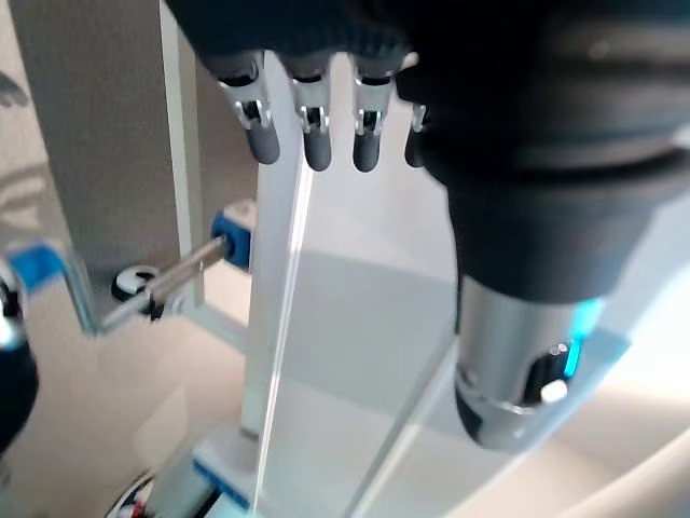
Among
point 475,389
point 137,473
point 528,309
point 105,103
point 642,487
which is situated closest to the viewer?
point 528,309

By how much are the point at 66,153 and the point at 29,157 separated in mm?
42

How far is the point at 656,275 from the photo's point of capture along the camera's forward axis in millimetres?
142

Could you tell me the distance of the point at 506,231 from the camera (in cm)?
5.8

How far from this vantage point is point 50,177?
46.5cm

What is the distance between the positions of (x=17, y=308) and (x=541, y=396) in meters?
0.224

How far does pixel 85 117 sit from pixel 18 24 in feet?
0.390

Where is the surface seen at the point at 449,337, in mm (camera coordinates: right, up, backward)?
(58, -35, -200)

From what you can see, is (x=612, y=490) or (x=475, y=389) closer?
(x=475, y=389)

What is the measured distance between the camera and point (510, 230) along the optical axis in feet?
0.187

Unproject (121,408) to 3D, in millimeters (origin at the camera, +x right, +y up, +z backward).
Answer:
(-506, -287, -738)

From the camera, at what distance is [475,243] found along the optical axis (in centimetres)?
6.3

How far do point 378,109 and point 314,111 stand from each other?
32 mm

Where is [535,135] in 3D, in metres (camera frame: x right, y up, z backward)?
(0.026, 0.020, -0.048)

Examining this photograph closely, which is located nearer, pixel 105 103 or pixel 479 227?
pixel 479 227

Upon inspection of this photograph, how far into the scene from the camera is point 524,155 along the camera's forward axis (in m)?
0.050

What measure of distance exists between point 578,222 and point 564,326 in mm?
24

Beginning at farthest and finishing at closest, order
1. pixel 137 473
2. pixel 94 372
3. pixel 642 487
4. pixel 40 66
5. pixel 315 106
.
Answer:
pixel 137 473
pixel 94 372
pixel 40 66
pixel 642 487
pixel 315 106

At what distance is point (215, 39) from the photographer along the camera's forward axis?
0.073 metres

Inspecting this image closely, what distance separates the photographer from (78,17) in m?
0.418

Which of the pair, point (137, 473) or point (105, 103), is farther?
point (137, 473)

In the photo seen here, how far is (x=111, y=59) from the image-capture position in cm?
46.9
